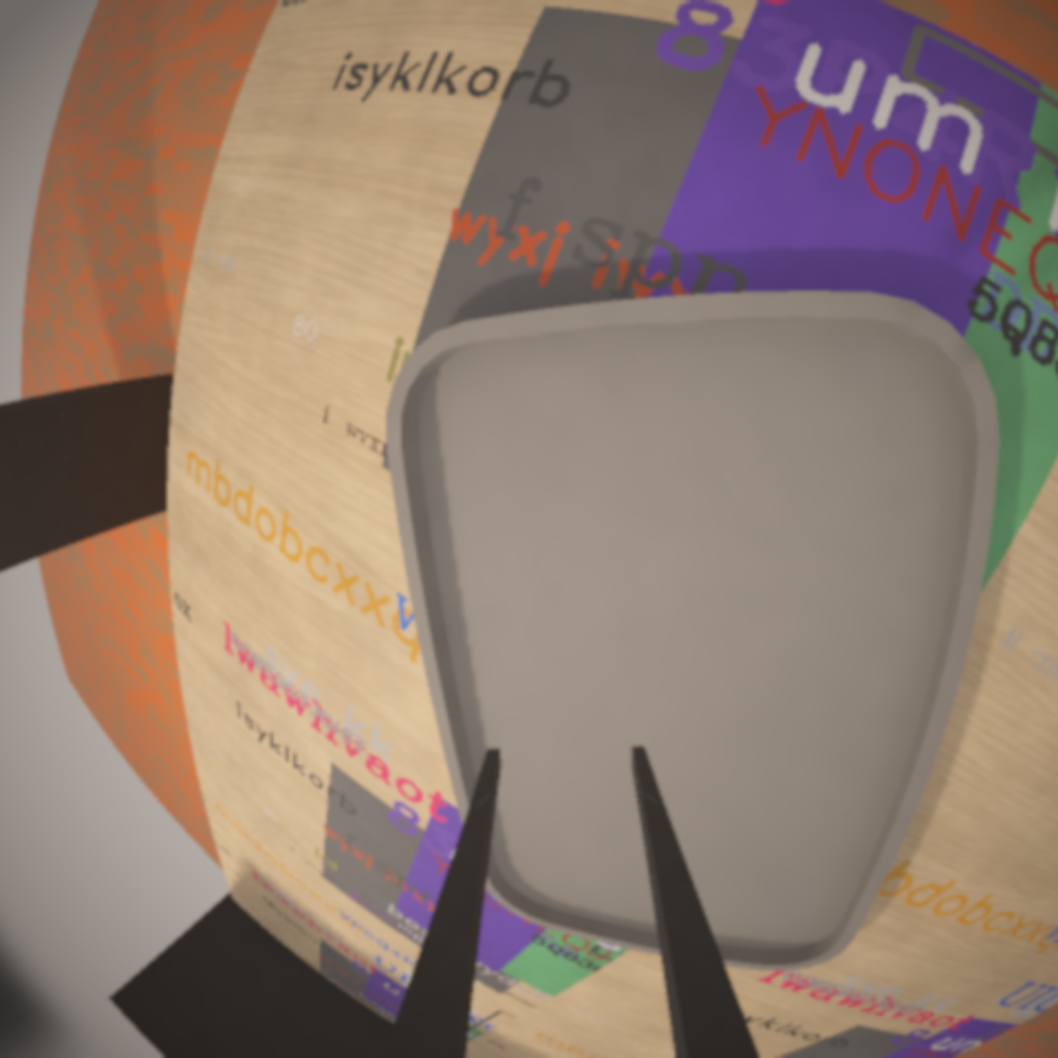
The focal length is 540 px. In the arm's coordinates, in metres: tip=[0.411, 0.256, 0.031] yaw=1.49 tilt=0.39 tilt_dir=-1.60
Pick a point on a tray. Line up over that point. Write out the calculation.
Tray: pixel (697, 594)
Spot straight below the gripper: (661, 589)
Error right in the picture ≈ 0.013 m
Error up in the picture ≈ 0.000 m
Picture right, in the arm's axes = (cos(yaw), sin(yaw)) = (cos(1.49), sin(1.49)) = (0.081, 0.997)
Picture up, in the arm's axes = (-sin(yaw), cos(yaw)) = (-0.997, 0.081)
Move = error right · picture right + error up · picture up = 0.013 · (0.081, 0.997) + 0.000 · (-0.997, 0.081) = (0.001, 0.013) m
New position = tip + move = (0.411, 0.256) + (0.001, 0.013) = (0.412, 0.269) m
Length of the move = √(0.001² + 0.013²) = 0.013 m
Already lined up (within 0.02 m)? 0.013 < 0.02, so yes
